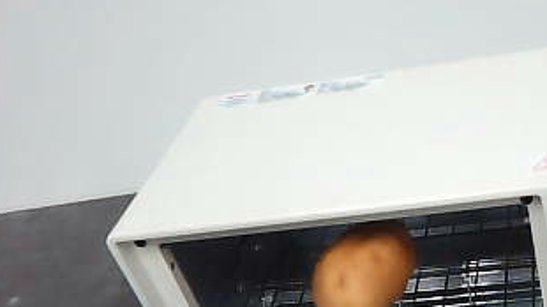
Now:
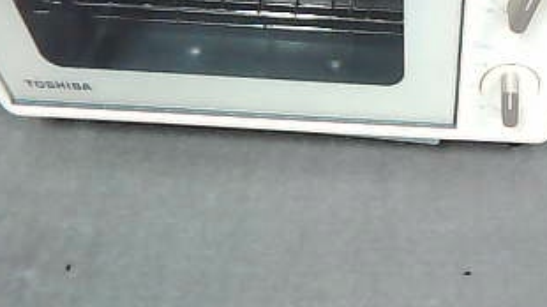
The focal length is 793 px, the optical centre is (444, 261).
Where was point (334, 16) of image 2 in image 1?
[451, 295]
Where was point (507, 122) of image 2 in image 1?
out of view
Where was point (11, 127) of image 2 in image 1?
out of view
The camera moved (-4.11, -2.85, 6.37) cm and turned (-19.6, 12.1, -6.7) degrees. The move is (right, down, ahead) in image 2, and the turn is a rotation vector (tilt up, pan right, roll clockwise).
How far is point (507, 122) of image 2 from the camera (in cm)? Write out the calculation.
In image 1: out of view, so can't triangulate
Depth by eye ≈ 49.5 cm
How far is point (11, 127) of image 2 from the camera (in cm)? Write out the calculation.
In image 1: out of view, so can't triangulate
Depth by eye ≈ 55.1 cm
